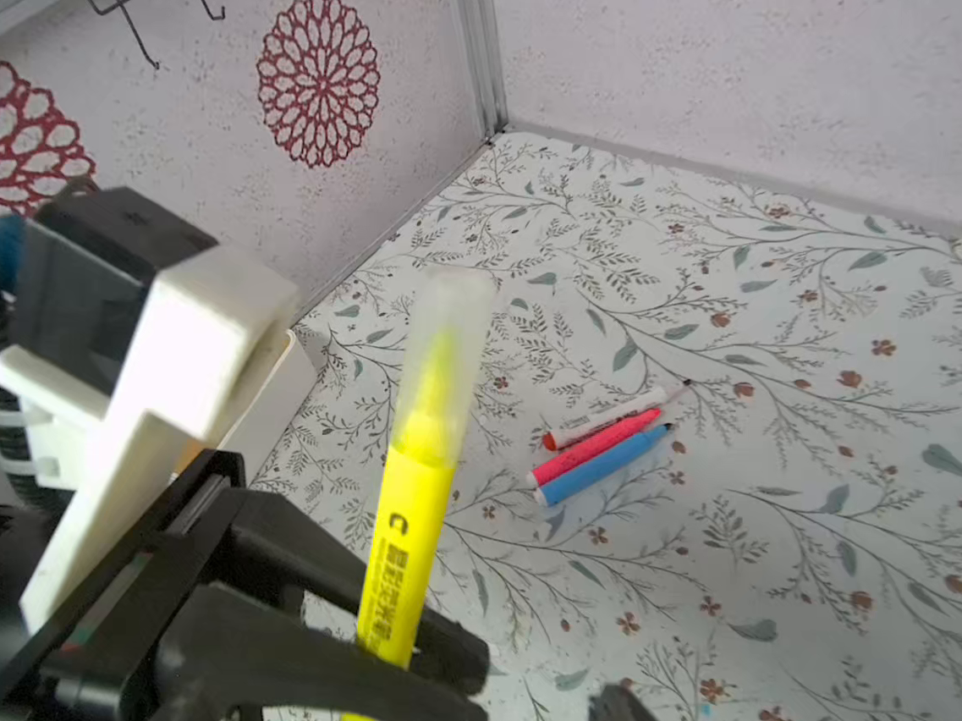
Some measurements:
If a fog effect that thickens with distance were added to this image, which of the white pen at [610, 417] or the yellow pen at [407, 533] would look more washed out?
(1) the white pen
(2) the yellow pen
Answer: (1)
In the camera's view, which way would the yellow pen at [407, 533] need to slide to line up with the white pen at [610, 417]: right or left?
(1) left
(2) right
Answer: (2)
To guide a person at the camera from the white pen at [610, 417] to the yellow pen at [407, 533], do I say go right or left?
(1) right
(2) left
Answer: (2)
